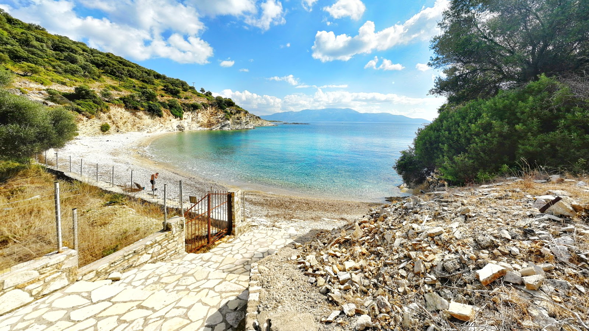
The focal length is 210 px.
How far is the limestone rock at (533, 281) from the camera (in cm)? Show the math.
Endpoints: (522, 281), (543, 281)
Physical size: about 22.6 cm
Size in the image = 543 - 522 = 21 px
Depth = focal length * physical size / size in the image = 210 * 22.6 / 21 = 226.0 cm
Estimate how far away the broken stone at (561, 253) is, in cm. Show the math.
Endpoints: (552, 246), (568, 261)
Physical size: about 27.9 cm
Size in the image = sqrt((568 - 552)^2 + (261 - 246)^2) = 22 px
Depth = focal length * physical size / size in the image = 210 * 27.9 / 22 = 266.3 cm
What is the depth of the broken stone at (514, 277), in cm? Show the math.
Endpoints: (504, 276), (522, 280)
Physical size: about 21.8 cm
Size in the image = sqrt((522 - 504)^2 + (280 - 276)^2) = 18 px
Depth = focal length * physical size / size in the image = 210 * 21.8 / 18 = 254.3 cm
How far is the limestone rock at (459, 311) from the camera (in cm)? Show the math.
Endpoints: (448, 308), (474, 314)
Physical size: about 29.0 cm
Size in the image = sqrt((474 - 448)^2 + (314 - 308)^2) = 27 px
Depth = focal length * physical size / size in the image = 210 * 29.0 / 27 = 225.6 cm
